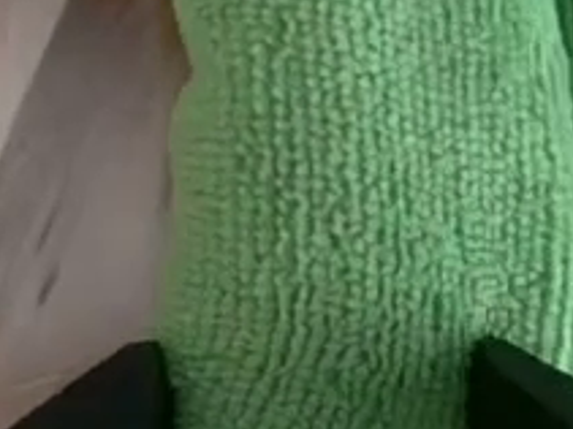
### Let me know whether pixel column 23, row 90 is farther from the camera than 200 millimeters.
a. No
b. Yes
a

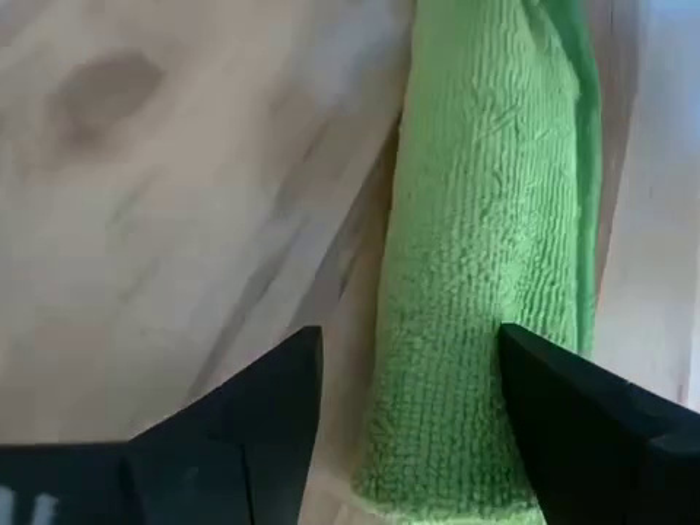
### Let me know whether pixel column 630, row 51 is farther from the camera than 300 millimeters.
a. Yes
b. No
b

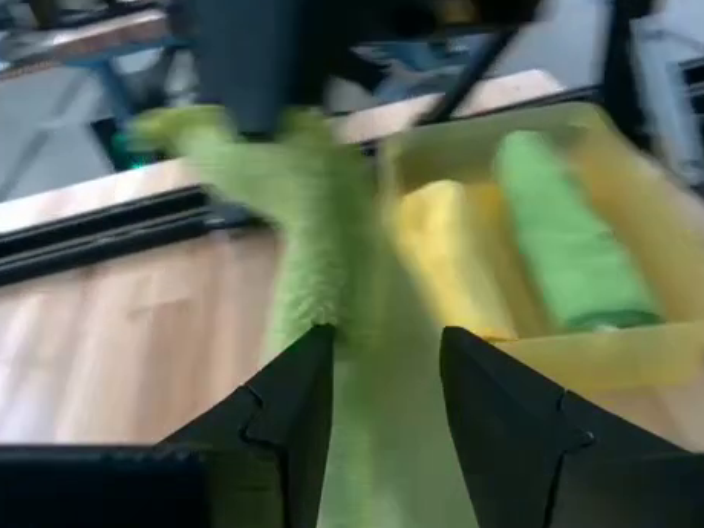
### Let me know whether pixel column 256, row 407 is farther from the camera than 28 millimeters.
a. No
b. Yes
b

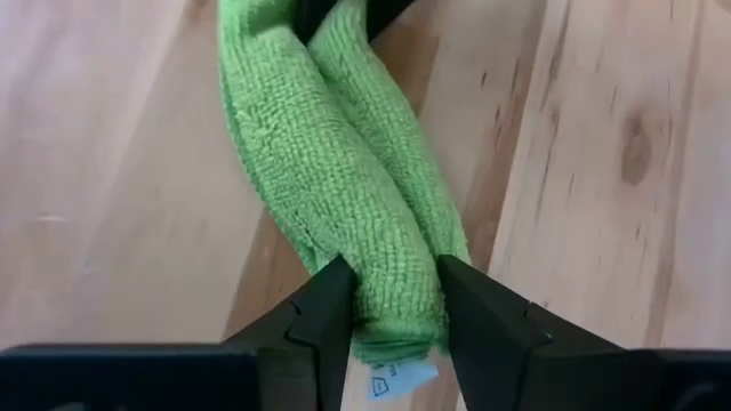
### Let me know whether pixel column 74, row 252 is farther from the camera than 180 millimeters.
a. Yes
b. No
b

